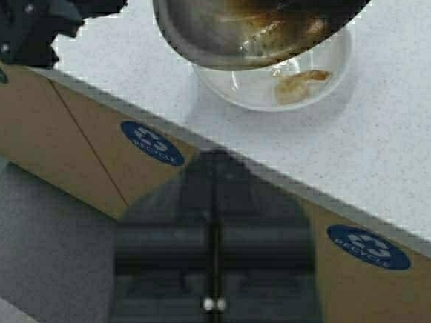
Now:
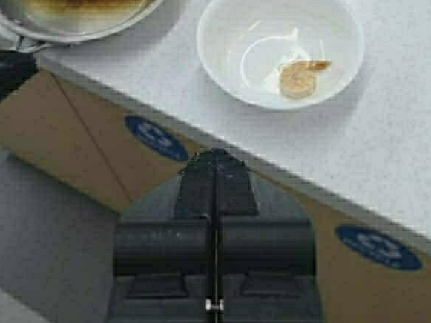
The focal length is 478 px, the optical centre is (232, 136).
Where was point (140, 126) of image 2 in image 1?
[136, 131]
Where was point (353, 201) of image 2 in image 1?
[341, 200]
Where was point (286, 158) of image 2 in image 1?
[277, 160]
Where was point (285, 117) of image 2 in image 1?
[275, 120]
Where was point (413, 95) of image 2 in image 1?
[400, 97]
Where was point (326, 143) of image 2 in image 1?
[315, 144]
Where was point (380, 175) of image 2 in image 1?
[368, 175]
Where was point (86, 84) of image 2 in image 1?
[83, 89]
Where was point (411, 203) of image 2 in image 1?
[397, 201]
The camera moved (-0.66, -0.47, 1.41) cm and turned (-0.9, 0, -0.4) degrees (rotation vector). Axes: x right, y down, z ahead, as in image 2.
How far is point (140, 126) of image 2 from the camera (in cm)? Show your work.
In image 1: (136, 131)
Lens distortion: small
Without the rotation = (136, 131) rotated by (0.9, 0, 0.4) degrees = (136, 123)
Shift in x = 136 - 140 = -4 px, too small to triangulate
Depth ≈ 54.4 cm
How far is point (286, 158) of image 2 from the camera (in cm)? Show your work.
In image 1: (277, 160)
Lens distortion: small
Without the rotation = (277, 160) rotated by (0.9, 0, 0.4) degrees = (277, 153)
Shift in x = 277 - 286 = -9 px, too small to triangulate
Depth ≈ 41.3 cm
